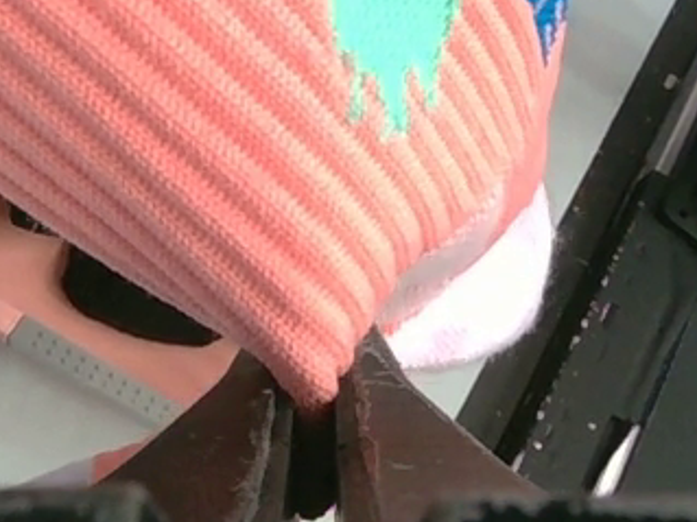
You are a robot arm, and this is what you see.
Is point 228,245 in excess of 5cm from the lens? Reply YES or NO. YES.
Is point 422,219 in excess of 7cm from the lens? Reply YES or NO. YES.
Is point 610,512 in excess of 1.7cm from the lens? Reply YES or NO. YES.
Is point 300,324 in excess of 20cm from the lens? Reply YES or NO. NO.
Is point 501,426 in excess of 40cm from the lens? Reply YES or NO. YES.
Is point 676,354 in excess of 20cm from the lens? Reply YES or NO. YES.
